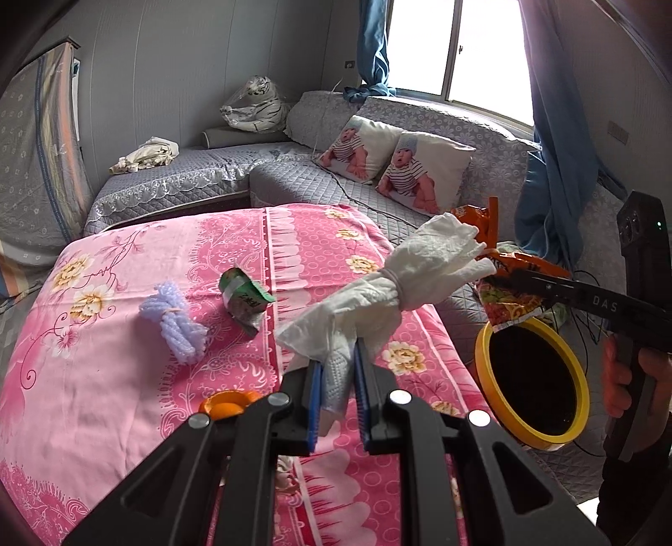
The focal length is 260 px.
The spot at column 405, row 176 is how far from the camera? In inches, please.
40.4 inches
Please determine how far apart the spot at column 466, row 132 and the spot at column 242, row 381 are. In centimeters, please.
131.8 centimeters
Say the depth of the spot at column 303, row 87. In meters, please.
1.949 meters
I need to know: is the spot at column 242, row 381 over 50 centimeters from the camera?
no
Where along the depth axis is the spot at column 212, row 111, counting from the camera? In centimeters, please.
164.3 centimeters
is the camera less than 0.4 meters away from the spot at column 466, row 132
no
